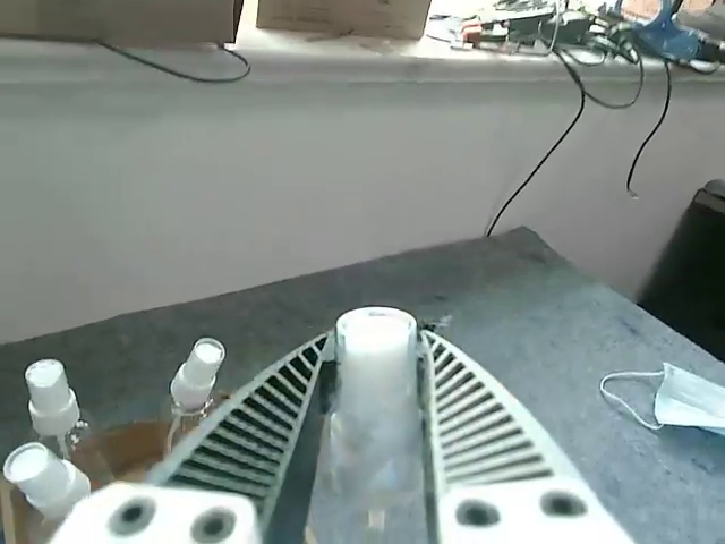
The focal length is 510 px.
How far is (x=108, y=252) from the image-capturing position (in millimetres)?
456

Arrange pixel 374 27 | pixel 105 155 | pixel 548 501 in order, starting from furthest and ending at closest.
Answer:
pixel 374 27, pixel 105 155, pixel 548 501

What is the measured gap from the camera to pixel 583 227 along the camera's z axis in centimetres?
87.3

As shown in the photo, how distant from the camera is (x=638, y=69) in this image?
2.144 feet

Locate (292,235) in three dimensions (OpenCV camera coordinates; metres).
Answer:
(-0.076, -0.040, 0.558)

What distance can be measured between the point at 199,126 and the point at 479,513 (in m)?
0.420

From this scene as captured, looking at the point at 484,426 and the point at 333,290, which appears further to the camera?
the point at 333,290

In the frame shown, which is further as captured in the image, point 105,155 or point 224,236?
point 224,236

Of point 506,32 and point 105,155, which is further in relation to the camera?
point 506,32

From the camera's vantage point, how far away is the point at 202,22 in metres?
0.334

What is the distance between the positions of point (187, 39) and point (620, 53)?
53.8 centimetres

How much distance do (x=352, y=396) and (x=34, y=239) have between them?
0.397 metres

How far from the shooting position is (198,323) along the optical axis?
0.513 metres

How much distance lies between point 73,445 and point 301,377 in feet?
0.809

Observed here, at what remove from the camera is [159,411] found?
1.379 ft

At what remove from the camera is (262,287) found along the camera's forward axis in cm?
57.6

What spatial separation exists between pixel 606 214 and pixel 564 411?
1.692 feet

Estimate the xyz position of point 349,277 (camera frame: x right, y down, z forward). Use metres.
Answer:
(-0.015, 0.006, 0.617)

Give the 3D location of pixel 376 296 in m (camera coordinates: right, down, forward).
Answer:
(0.017, 0.029, 0.595)

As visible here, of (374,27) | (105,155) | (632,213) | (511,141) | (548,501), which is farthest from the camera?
(632,213)

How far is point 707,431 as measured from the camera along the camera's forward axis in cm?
49.4

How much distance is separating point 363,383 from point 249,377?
364 millimetres

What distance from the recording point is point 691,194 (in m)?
1.024
